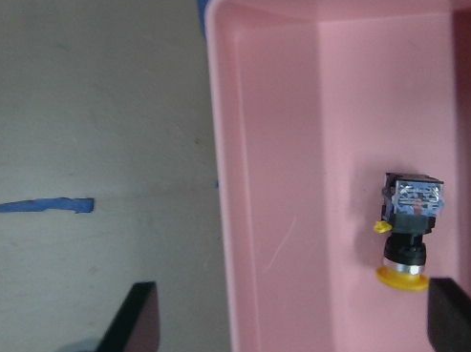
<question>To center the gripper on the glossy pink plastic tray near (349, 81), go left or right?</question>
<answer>right</answer>
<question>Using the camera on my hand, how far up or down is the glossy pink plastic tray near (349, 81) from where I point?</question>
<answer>7.7cm up</answer>
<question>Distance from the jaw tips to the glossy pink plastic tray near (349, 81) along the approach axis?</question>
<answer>around 17.3cm</answer>
